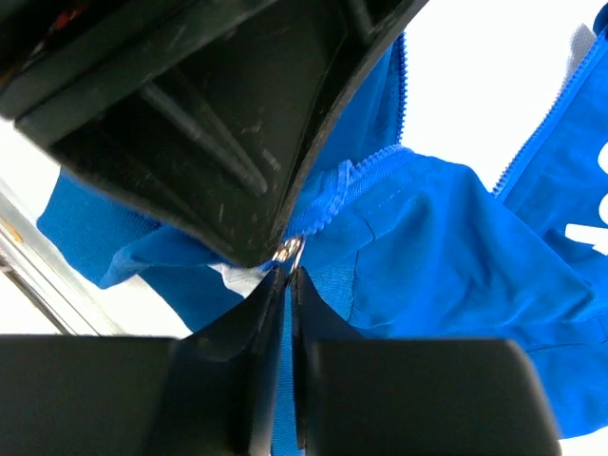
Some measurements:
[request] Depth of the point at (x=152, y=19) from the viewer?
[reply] 5.4 cm
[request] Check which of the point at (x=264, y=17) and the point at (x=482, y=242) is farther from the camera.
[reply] the point at (x=482, y=242)
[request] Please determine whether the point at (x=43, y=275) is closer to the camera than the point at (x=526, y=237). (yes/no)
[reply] no
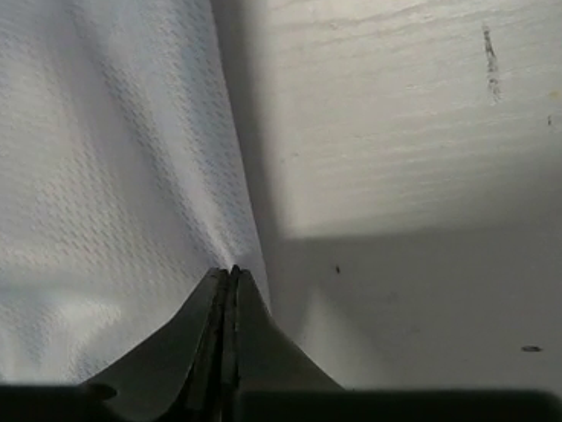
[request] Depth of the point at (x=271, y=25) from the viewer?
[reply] 14.8 cm
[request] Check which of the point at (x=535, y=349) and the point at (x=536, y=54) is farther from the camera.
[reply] the point at (x=535, y=349)
